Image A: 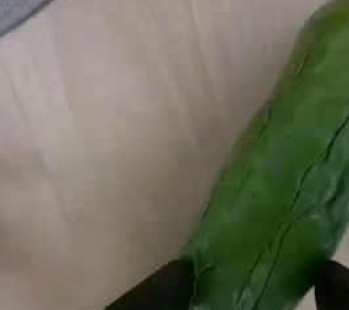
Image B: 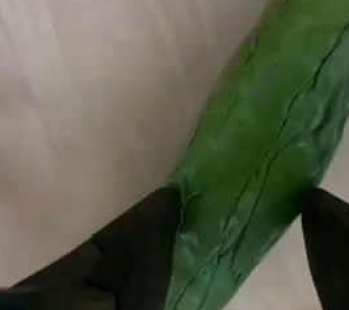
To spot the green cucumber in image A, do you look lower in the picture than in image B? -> yes
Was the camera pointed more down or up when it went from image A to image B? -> down
